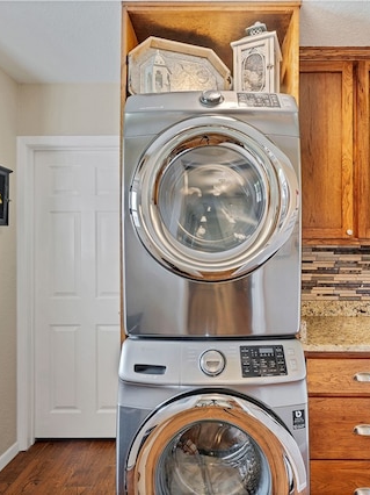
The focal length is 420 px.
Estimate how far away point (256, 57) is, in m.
1.788
